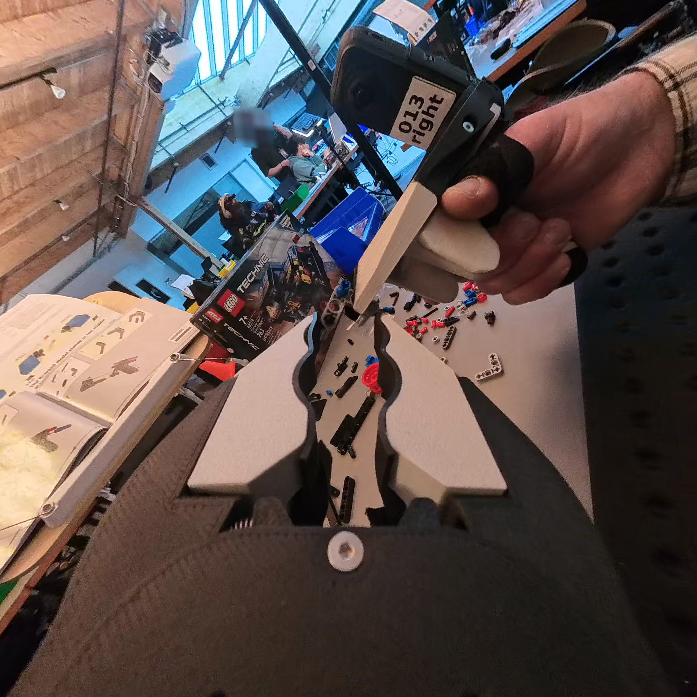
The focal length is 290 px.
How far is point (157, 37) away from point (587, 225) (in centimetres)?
510.4

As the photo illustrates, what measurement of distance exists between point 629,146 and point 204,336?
0.462 m

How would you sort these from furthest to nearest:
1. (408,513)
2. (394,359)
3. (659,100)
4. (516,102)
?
1. (516,102)
2. (659,100)
3. (394,359)
4. (408,513)

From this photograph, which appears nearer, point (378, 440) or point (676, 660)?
point (378, 440)

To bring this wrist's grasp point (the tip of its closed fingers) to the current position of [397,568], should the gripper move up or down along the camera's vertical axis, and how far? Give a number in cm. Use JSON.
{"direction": "down", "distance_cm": 5.1}

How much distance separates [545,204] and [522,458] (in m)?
0.167

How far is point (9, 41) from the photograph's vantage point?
102.16 inches

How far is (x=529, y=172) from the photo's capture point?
0.457 feet

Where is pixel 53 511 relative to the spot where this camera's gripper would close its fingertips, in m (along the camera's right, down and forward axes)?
(-0.292, 0.177, 0.138)

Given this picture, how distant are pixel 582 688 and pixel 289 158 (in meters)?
4.206

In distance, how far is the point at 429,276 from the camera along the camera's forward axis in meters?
0.174

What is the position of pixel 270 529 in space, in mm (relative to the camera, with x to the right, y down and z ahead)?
(-14, 32, 52)

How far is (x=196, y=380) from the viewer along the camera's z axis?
11.648 feet

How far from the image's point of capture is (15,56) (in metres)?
2.602

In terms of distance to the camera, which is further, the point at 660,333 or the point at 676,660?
the point at 660,333

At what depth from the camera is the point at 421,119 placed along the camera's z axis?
0.652ft

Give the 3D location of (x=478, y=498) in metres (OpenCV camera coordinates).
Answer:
(0.027, 0.031, 0.061)

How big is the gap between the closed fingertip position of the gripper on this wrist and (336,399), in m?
0.255

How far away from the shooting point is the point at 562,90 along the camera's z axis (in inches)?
14.60

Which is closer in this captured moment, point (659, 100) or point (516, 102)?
point (659, 100)

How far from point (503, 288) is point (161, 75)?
4.903m

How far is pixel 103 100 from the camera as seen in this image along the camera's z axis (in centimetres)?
383.2

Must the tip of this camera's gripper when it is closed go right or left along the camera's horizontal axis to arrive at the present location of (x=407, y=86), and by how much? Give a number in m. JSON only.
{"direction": "right", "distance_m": 0.037}

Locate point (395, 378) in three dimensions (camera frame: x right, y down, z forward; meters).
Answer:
(0.015, 0.010, 0.095)

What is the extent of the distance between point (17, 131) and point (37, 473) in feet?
17.160

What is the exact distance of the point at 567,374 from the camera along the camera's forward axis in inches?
8.30

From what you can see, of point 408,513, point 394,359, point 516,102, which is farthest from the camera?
point 516,102
